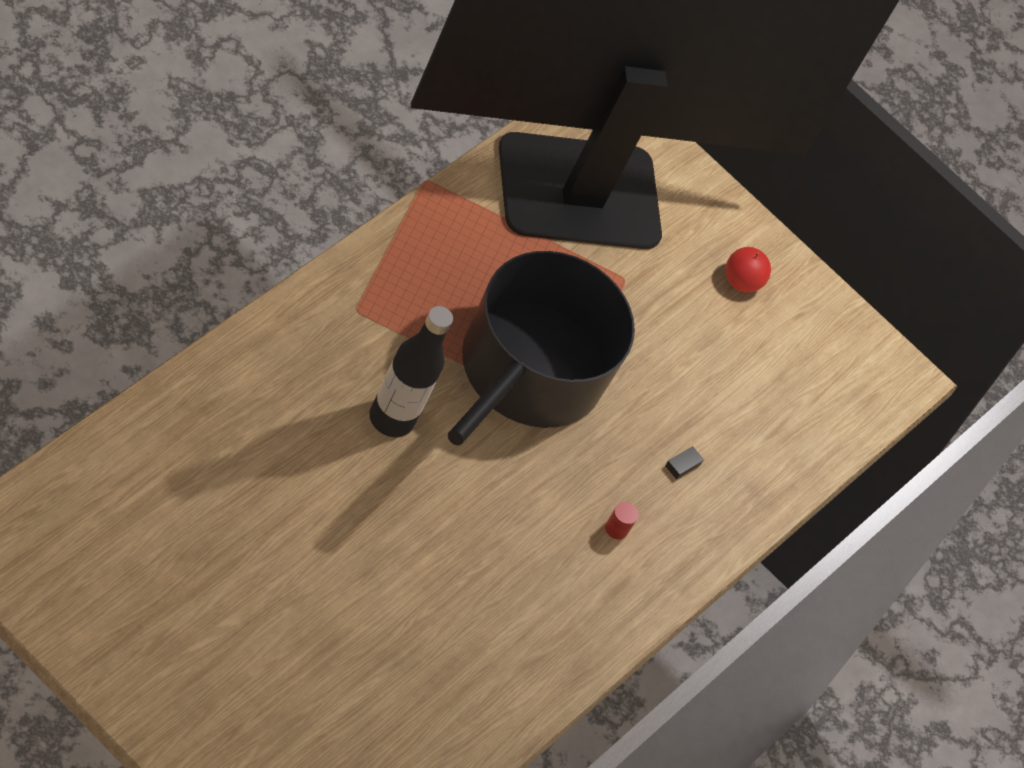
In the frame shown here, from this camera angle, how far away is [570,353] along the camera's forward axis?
4.173 metres

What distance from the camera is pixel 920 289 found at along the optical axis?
4527mm

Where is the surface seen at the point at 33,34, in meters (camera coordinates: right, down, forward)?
(-0.787, -0.575, 5.256)

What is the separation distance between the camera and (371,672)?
3.832m

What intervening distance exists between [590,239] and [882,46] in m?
1.681

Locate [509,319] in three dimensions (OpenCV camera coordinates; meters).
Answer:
(-0.003, -0.084, 4.174)

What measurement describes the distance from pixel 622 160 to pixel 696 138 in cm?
10.5

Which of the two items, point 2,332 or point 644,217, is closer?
point 644,217

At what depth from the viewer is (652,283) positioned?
4283mm

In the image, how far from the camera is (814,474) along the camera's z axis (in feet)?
13.738

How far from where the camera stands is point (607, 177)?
167.53 inches

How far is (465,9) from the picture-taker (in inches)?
156.63

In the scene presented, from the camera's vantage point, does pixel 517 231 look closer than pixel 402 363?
No

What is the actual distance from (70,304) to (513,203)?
3.283 feet

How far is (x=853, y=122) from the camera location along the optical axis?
444.4 cm

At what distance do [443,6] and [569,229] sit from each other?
136.3cm

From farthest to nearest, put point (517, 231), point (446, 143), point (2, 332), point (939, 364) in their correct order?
point (446, 143) → point (2, 332) → point (939, 364) → point (517, 231)
